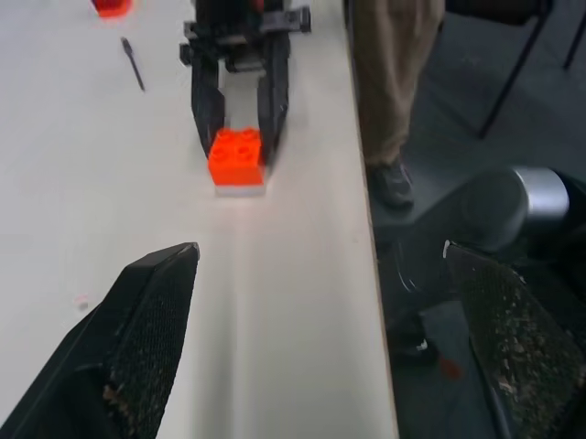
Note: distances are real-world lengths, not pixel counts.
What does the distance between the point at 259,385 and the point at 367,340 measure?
5.4 cm

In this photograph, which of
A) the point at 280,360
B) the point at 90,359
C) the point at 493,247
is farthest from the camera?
the point at 493,247

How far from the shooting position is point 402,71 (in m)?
0.816

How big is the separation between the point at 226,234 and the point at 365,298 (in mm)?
88

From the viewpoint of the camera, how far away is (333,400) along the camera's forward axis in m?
0.158

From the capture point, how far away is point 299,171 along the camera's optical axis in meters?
0.232

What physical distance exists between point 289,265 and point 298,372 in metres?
0.055

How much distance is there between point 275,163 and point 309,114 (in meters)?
0.050

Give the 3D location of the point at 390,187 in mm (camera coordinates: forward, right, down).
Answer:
(1062, 286, -99)

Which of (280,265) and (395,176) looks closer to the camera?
(280,265)

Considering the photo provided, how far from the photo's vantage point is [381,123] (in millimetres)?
898

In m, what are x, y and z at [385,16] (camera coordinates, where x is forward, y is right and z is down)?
(0.713, 0.185, -0.410)

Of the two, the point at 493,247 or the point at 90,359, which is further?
the point at 493,247

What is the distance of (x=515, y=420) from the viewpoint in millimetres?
70

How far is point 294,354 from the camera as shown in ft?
0.559

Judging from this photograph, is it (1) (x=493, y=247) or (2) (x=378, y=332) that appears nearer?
(2) (x=378, y=332)

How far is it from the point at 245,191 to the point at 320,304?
0.288 ft

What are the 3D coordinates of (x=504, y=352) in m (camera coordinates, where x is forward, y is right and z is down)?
(0.075, 0.044, 0.028)

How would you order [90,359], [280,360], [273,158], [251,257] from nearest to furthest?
[90,359] < [280,360] < [251,257] < [273,158]

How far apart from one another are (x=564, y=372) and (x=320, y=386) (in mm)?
118

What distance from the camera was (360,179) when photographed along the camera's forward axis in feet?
0.729

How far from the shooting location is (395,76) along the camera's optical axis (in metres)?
0.815

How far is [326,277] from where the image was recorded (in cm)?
19.0
